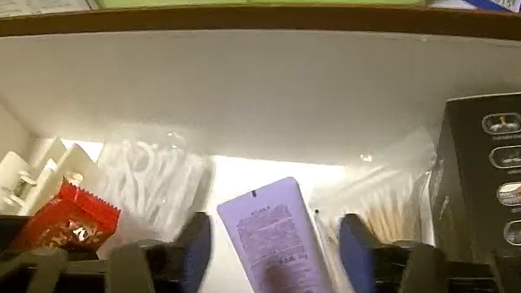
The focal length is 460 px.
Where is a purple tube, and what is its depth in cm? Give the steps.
Position in the image: (282, 260)
Opposite edges: (251, 287), (323, 261)
Apparent size = √((323 − 251)² + (287 − 261)²) = 77 px
True size ≈ 3.7 cm
Distance = focal length × true size ÷ apparent size = 460 × 3.7 ÷ 77 = 22.1 cm
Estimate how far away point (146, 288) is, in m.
0.08
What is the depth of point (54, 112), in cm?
26.9
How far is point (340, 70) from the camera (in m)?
0.19
